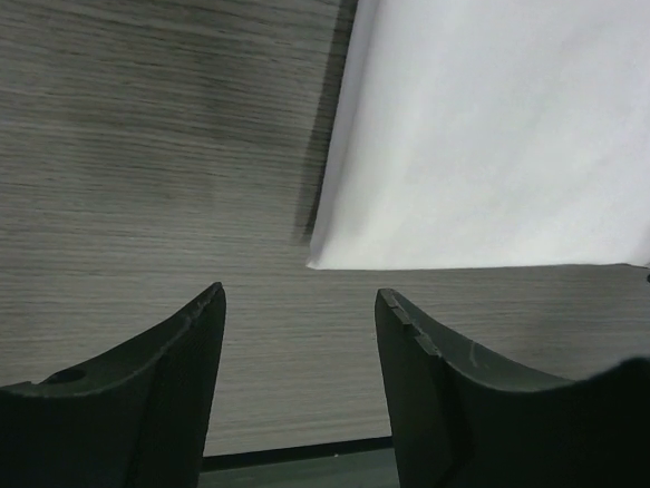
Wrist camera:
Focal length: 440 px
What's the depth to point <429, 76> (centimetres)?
About 14.9 centimetres
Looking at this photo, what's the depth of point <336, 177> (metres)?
About 0.169 metres
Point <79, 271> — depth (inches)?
About 6.7 inches
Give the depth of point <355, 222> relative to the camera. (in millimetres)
About 174 millimetres
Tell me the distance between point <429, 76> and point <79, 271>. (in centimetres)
About 15.1 centimetres
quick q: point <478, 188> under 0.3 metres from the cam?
Yep
